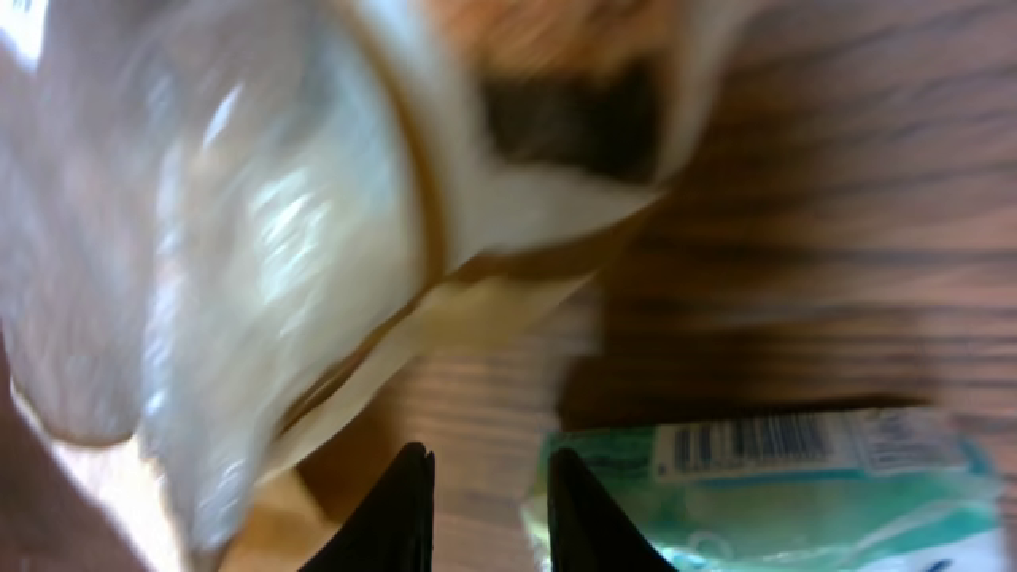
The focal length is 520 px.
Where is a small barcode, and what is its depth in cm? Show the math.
Pixel: (765, 442)
Edge pixels: (674, 451), (827, 435)
Size in pixels = sqrt((827 - 674)**2 + (451 - 435)**2) = 154 px
Actual size ~ 2.8 cm
Distance from the camera = focal length * actual size / size in pixels = 520 * 2.8 / 154 = 9.5 cm
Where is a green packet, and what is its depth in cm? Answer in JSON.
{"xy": [842, 491], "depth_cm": 8.3}
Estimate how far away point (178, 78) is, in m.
0.12
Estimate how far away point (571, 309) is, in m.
0.11
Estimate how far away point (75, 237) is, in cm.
16.4
